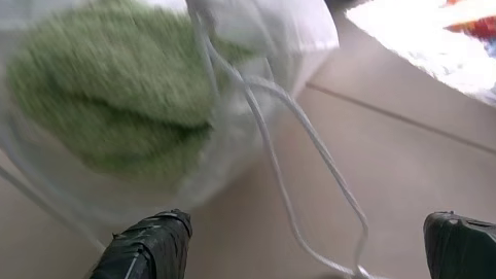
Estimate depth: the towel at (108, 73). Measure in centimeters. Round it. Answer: approximately 15 centimeters
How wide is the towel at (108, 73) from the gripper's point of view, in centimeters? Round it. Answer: approximately 8 centimeters
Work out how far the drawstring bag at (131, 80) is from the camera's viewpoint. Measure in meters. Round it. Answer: approximately 0.15 meters
